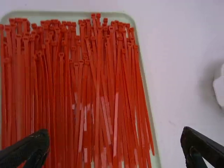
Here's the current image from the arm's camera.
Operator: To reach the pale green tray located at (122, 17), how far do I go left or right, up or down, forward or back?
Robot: Right: 0.02 m, up: 0.08 m, forward: 0.27 m
